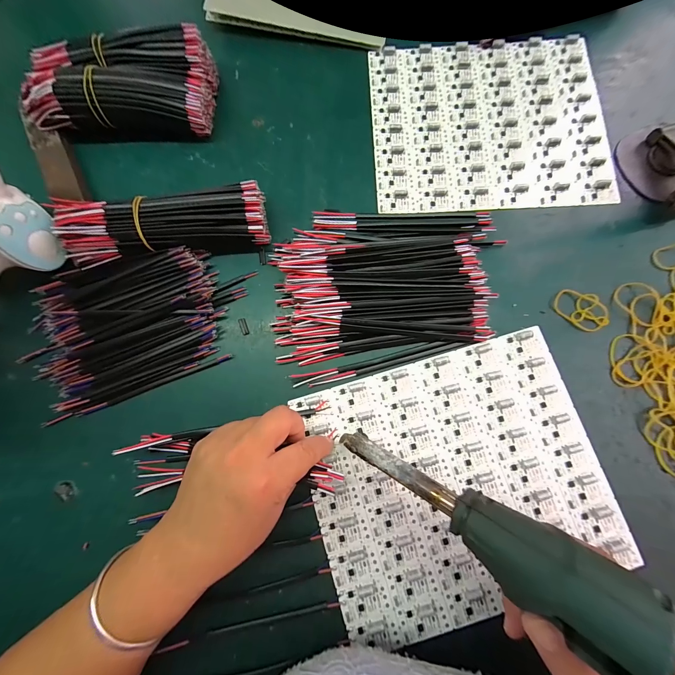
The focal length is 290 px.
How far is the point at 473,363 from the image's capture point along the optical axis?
264 mm

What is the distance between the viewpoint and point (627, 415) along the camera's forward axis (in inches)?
10.03

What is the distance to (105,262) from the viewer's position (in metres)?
0.273

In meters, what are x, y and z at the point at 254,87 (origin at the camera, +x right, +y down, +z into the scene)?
(-0.091, -0.276, 0.322)

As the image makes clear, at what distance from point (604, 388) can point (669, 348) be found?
6.8cm

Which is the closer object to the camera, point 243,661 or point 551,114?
point 243,661

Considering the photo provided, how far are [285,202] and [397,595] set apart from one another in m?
0.364

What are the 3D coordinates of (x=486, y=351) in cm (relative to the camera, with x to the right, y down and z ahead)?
(13.4, 1.3, 26.2)

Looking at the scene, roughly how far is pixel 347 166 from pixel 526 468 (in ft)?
1.078

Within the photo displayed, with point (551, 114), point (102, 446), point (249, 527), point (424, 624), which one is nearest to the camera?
point (249, 527)

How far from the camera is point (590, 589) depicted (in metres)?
0.125

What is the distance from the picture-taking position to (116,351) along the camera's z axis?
0.261m

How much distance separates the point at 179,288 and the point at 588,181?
0.410m

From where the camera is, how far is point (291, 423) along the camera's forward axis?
0.213 m

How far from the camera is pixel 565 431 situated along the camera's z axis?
252mm

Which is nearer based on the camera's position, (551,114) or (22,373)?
(22,373)

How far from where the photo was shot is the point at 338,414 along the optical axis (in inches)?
10.21

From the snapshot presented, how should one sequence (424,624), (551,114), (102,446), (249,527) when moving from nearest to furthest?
(249,527)
(424,624)
(102,446)
(551,114)

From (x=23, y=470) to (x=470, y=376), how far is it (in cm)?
40.5

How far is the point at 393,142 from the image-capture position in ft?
0.998

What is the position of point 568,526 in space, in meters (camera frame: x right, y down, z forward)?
(0.187, 0.153, 0.237)

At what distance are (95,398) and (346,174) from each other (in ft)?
1.047

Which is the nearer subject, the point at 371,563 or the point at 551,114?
the point at 371,563
